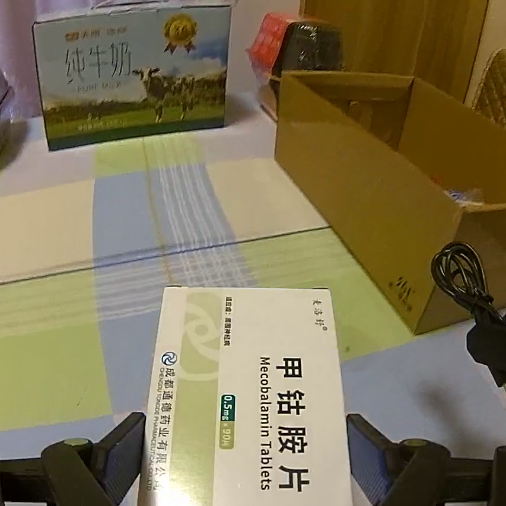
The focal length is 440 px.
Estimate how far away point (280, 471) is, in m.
0.136
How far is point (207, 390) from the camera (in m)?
0.152
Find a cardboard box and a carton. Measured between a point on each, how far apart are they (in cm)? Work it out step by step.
Cardboard box: at (382, 152), depth ≈ 34.7 cm
Carton: at (247, 436), depth ≈ 14.3 cm
Offset in the image plane ≈ 21.1 cm
Depth offset = 34.7 - 14.3 = 20.4 cm
Distance = sqrt(offset in the image plane^2 + depth offset^2) = sqrt(21.1^2 + 20.4^2) = 29.3 cm
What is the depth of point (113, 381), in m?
0.321
